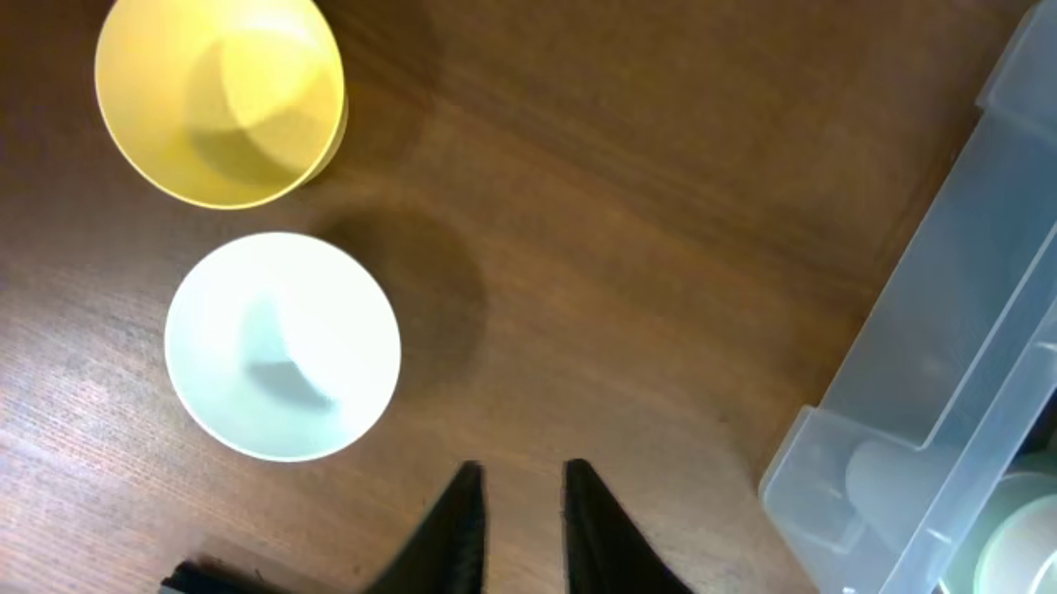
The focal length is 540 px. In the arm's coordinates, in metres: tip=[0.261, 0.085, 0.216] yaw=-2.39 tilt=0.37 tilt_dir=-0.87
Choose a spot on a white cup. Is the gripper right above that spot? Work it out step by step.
White cup: at (281, 324)
Where the gripper would land: (520, 322)
Gap right in the picture ≈ -0.142 m
Gap up in the picture ≈ -0.001 m
Picture right, in the arm's axes = (cos(yaw), sin(yaw)) = (cos(-2.39), sin(-2.39)) = (-0.731, -0.683)
Picture up, in the arm's axes = (-sin(yaw), cos(yaw)) = (0.683, -0.731)
Move = gap right × picture right + gap up × picture up = -0.142 × (-0.731, -0.683) + (-0.001) × (0.683, -0.731) = (0.103, 0.098) m
Target = tip + move = (0.261, 0.085) + (0.103, 0.098) = (0.364, 0.183) m
Length of the move = √(0.103² + 0.098²) = 0.142 m
Lined up (within 0.02 m)? 0.142 ≥ 0.02, so no
